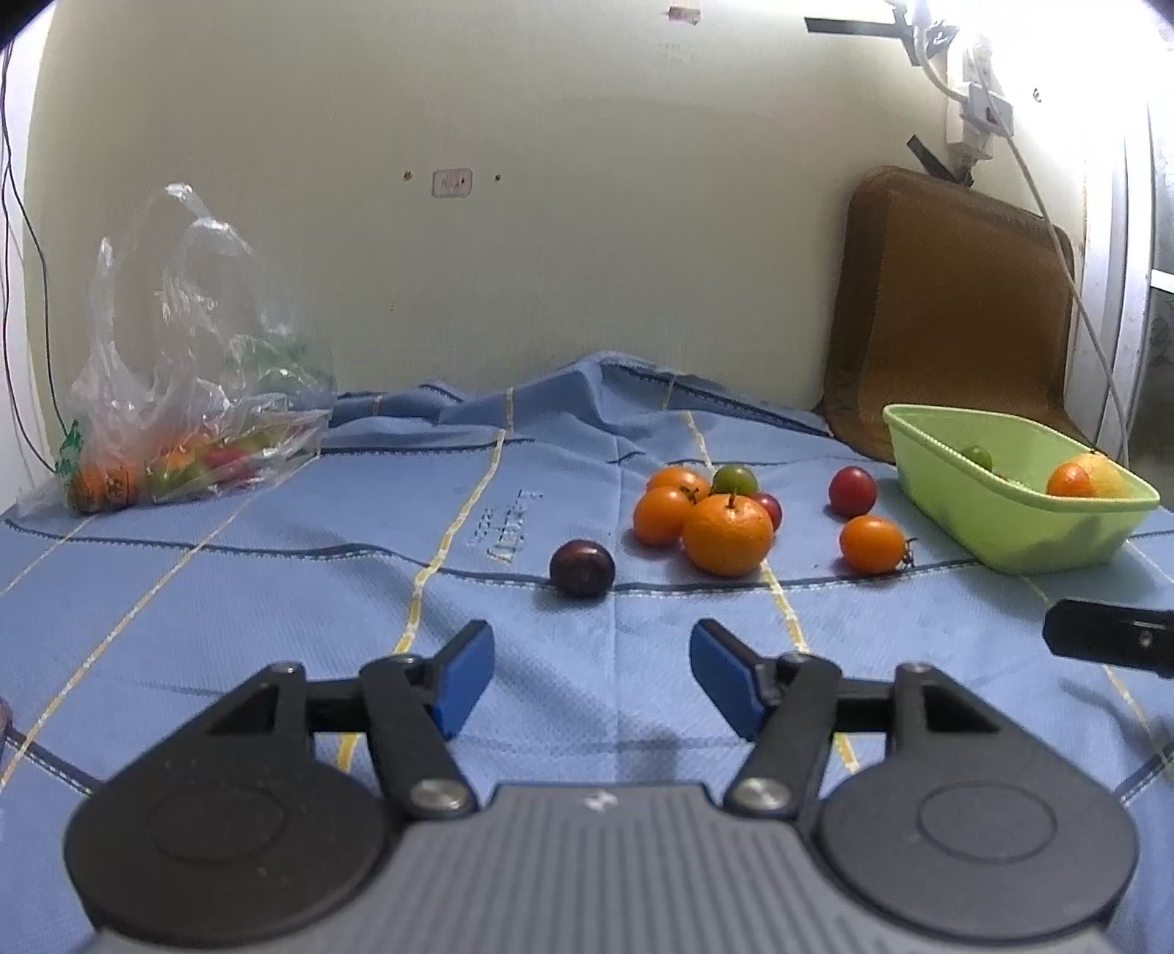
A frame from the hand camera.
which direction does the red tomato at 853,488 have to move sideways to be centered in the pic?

left

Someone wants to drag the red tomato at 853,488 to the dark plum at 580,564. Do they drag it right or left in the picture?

left

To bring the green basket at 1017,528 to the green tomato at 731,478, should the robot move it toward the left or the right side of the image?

left

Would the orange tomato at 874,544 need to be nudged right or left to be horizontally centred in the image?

left

